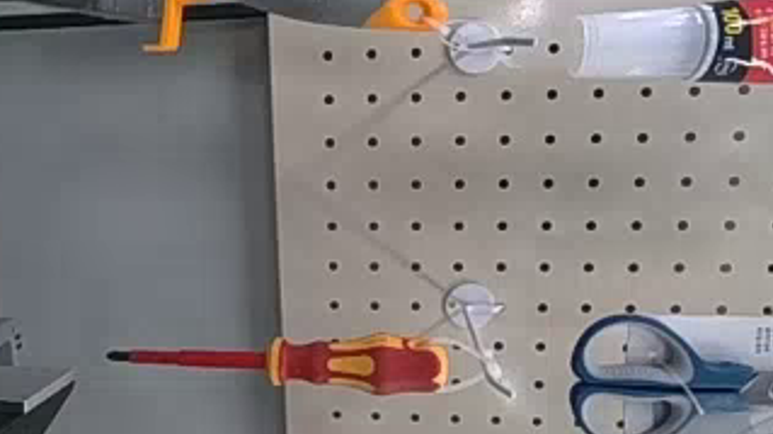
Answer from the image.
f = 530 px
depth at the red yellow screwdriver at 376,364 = 28 cm
